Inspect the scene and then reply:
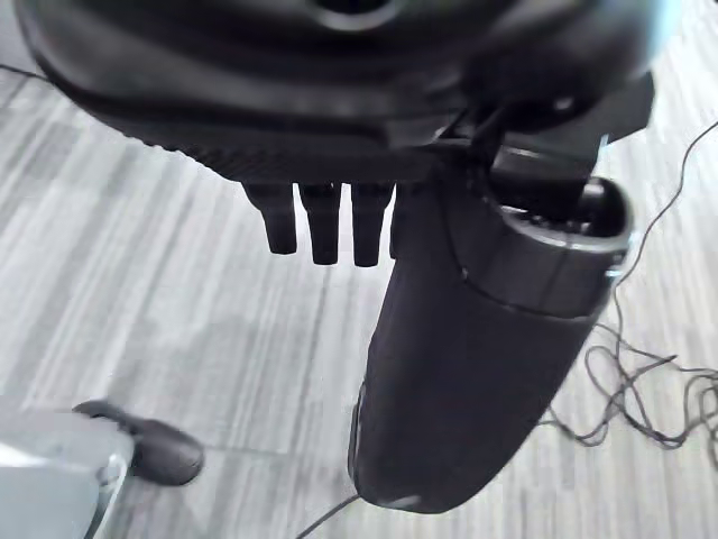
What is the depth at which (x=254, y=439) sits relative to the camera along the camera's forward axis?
0.547 metres

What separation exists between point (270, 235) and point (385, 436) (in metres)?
0.091

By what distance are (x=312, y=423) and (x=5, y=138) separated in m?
0.747

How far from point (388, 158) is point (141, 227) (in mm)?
694

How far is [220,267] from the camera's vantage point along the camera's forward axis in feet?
2.047

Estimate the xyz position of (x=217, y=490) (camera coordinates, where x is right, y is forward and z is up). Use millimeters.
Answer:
(-236, 513, -313)

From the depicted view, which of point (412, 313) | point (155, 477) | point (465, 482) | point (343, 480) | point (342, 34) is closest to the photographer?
point (342, 34)

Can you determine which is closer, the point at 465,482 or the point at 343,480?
the point at 465,482

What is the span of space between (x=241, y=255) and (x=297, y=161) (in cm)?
62.4

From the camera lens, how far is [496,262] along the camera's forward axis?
0.200ft

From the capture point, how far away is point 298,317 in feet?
2.068

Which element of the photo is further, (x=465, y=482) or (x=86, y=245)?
(x=86, y=245)

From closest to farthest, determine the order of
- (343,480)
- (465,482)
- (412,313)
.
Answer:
(412,313) < (465,482) < (343,480)

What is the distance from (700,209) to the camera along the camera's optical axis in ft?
3.493

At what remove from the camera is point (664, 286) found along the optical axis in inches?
35.76

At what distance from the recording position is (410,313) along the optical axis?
0.079m

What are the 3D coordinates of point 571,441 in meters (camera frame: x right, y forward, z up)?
(0.403, 0.691, -0.325)

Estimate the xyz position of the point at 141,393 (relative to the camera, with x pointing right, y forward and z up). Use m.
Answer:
(-0.359, 0.528, -0.172)

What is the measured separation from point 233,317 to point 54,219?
1.120 feet

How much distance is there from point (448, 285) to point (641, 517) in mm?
931

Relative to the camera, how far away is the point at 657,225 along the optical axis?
981 millimetres

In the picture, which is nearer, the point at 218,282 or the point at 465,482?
the point at 465,482

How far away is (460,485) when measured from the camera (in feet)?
0.352
